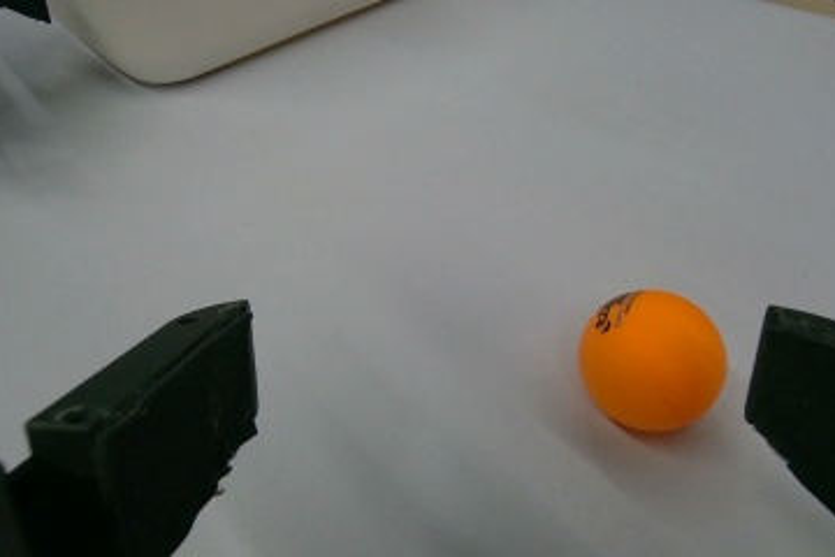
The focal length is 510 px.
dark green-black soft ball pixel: not in view
pixel of the ball: (652, 358)
